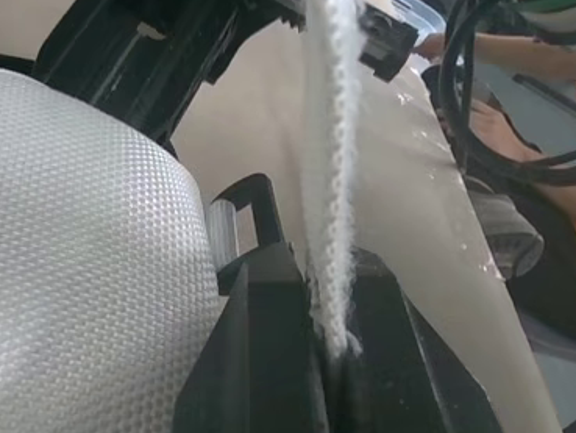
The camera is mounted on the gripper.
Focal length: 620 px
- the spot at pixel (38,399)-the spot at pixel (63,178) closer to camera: The spot at pixel (38,399)
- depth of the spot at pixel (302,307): 67 millimeters
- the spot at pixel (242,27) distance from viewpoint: 154 millimeters
